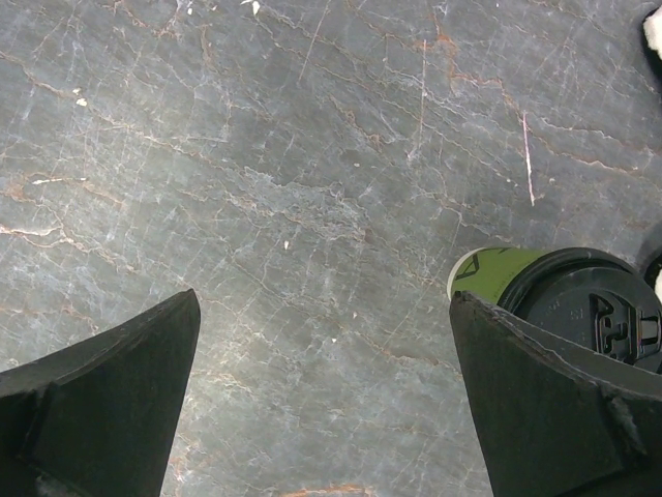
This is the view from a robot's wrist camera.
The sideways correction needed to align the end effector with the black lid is 133 millimeters right.
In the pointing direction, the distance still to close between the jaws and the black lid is 39 millimeters.
